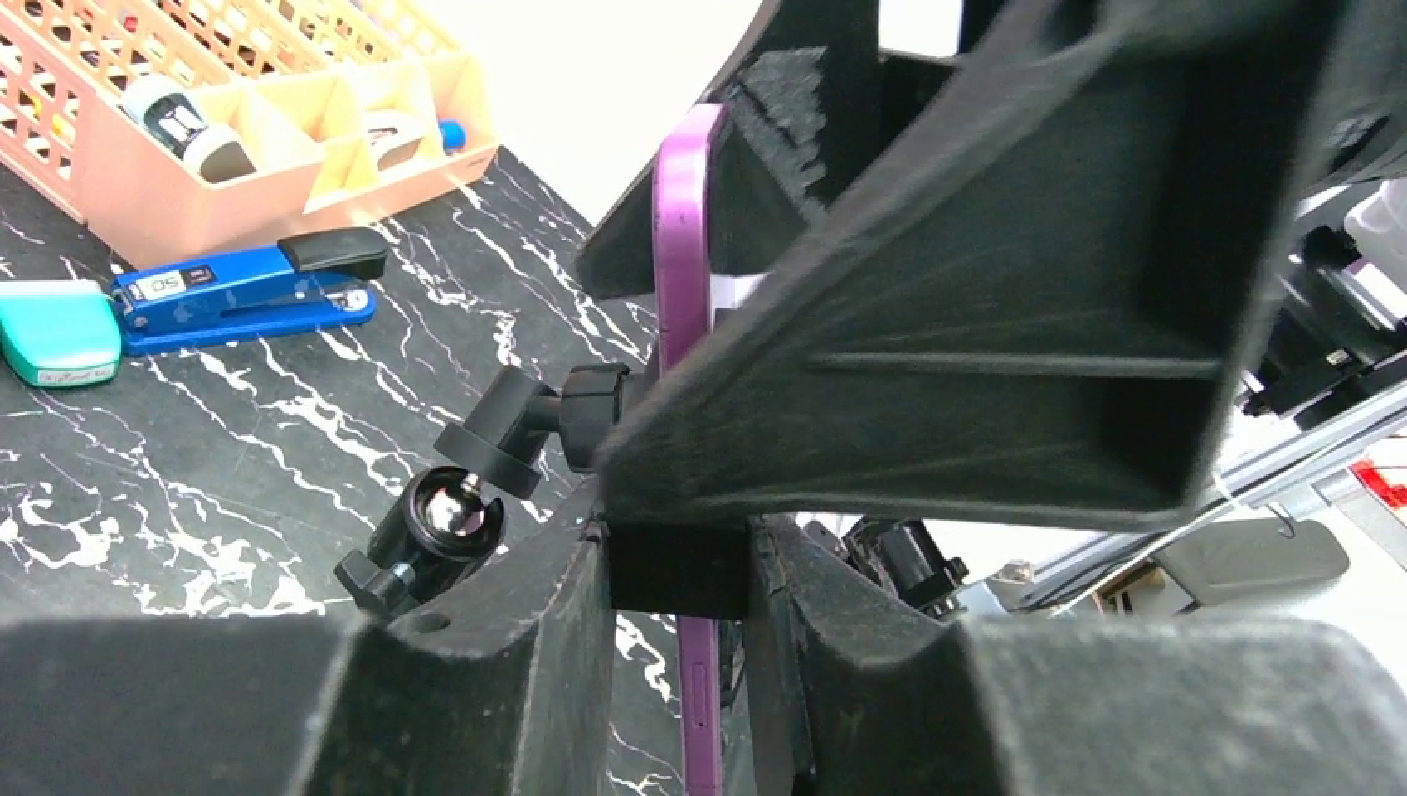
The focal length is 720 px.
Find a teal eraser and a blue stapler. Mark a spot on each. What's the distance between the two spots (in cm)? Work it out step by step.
Teal eraser: pixel (60, 335), depth ≈ 34.0 cm
Blue stapler: pixel (286, 289), depth ≈ 41.9 cm
Gap across the image ≈ 7.4 cm
Depth gap = 41.9 - 34.0 = 7.9 cm
Straight-line distance = √(gap across the image² + depth gap²) = √(7.4² + 7.9²) = 10.8 cm
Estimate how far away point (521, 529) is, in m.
0.46
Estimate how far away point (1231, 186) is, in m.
0.08
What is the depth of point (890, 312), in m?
0.09
